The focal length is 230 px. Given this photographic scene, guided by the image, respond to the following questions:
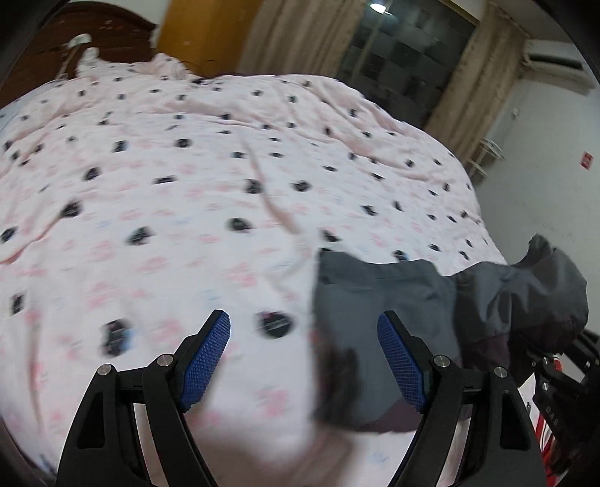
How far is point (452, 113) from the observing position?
1406mm

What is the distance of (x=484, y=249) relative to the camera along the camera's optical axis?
0.538 m

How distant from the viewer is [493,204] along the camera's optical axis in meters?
1.392

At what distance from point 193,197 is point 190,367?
0.258 meters

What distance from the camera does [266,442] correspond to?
0.112m

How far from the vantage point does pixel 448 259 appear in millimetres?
405

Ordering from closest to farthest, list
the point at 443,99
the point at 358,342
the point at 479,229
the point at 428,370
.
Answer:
the point at 428,370, the point at 358,342, the point at 479,229, the point at 443,99

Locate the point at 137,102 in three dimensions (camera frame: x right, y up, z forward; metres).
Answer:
(-0.501, 0.461, 0.454)

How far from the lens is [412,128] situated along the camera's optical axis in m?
0.749

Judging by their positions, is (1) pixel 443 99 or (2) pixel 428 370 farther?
(1) pixel 443 99

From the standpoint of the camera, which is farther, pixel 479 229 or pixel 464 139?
pixel 464 139

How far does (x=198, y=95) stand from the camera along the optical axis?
536 millimetres

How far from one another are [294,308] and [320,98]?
78.2cm

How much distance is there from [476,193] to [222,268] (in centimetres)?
232.2

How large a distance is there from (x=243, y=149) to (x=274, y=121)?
28.0cm

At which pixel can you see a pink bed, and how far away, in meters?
(188,169), 0.320 meters

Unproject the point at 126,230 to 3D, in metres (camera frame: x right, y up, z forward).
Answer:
(-0.192, 0.025, 0.200)

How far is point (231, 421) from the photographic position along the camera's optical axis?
0.116m
